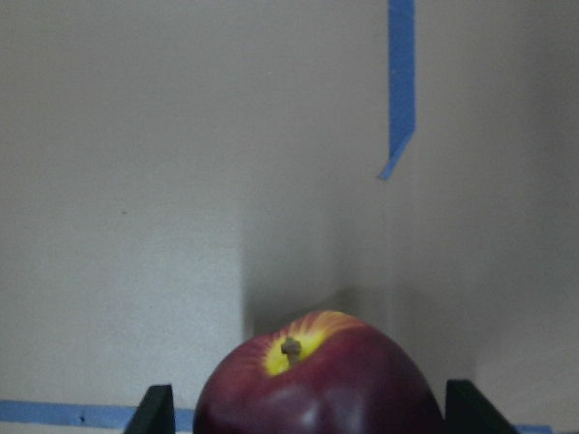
From the wrist camera view, how far is the red apple from the fingertips?
33 mm

